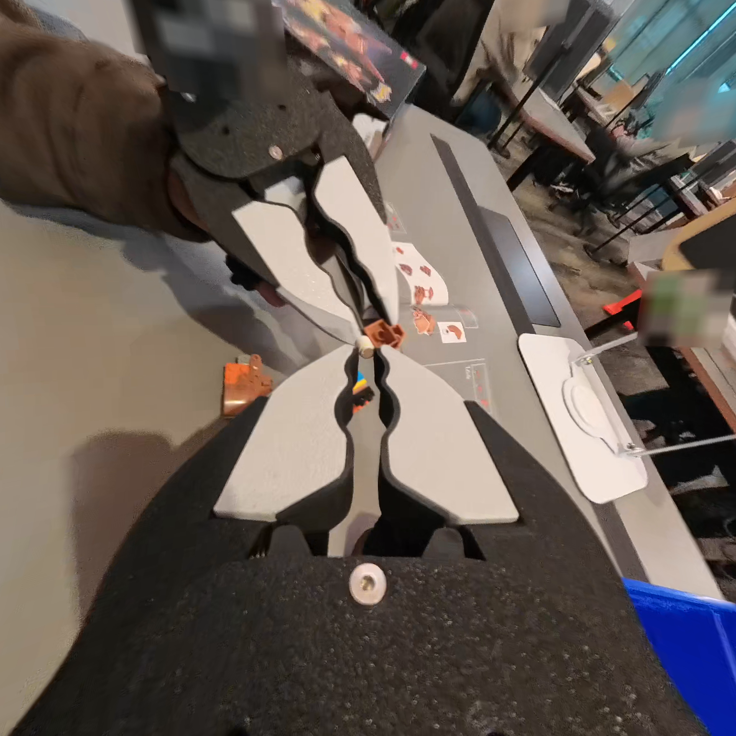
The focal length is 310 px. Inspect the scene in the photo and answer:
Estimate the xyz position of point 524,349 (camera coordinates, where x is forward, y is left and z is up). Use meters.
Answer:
(0.423, -0.214, 0.025)

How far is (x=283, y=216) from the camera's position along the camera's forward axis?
0.155m

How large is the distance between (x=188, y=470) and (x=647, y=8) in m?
7.521

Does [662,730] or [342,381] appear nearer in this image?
[662,730]

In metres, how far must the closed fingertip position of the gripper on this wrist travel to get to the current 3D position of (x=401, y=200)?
0.394

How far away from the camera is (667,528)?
40.1 centimetres

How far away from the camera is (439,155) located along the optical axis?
0.589 m

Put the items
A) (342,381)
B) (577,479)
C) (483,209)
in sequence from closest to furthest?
(342,381) → (577,479) → (483,209)

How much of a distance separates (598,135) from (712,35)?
121.36 inches

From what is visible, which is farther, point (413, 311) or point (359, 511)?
point (413, 311)

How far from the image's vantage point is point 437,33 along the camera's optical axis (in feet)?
5.671

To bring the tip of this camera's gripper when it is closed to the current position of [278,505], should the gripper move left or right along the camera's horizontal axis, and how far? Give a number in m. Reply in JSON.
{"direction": "left", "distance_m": 0.019}

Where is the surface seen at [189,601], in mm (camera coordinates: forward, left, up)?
(47, 27, -36)

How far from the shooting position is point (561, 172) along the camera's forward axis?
360.2 cm

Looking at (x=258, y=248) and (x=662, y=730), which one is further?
(x=258, y=248)

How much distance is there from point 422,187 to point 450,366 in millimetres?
351

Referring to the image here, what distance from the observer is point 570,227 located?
11.300 ft

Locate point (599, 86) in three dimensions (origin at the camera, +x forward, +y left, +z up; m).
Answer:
(4.125, -3.095, 3.766)

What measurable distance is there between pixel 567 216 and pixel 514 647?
4549 mm

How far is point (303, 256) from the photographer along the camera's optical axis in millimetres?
158

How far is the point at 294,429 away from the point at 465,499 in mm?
46

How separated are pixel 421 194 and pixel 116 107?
0.410 meters

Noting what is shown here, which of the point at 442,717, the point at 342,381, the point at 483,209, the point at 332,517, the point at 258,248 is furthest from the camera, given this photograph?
the point at 483,209

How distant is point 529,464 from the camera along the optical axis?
0.076 meters

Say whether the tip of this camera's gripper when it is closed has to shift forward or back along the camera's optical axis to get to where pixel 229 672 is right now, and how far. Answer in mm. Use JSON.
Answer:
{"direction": "back", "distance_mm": 104}

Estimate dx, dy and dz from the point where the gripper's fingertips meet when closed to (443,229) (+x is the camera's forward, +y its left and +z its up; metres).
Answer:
(0.329, -0.116, 0.205)

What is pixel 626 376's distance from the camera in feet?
8.165
